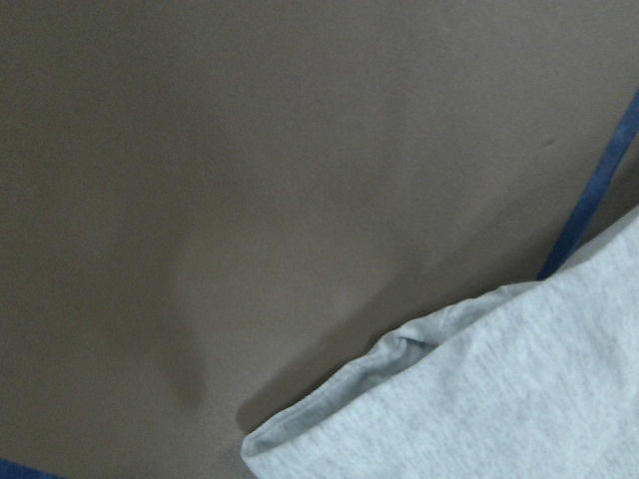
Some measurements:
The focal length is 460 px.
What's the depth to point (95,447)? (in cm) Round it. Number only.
16

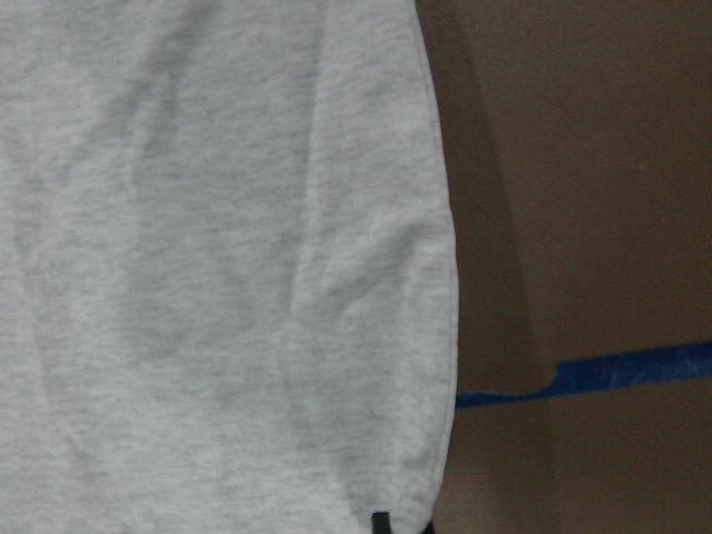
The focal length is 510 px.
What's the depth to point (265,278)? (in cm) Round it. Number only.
16

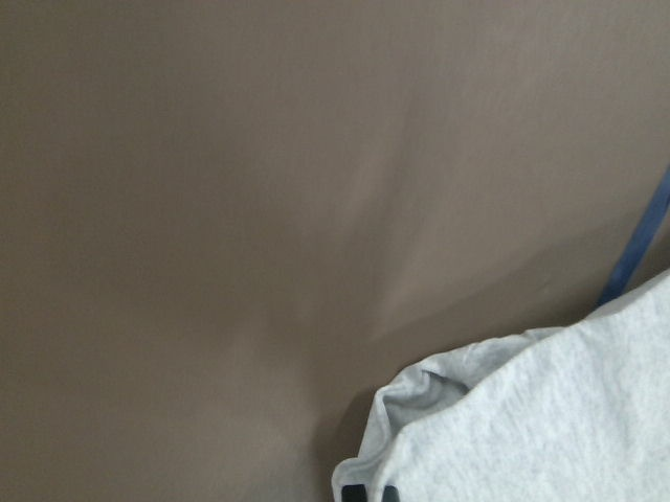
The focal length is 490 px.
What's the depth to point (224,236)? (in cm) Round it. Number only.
18

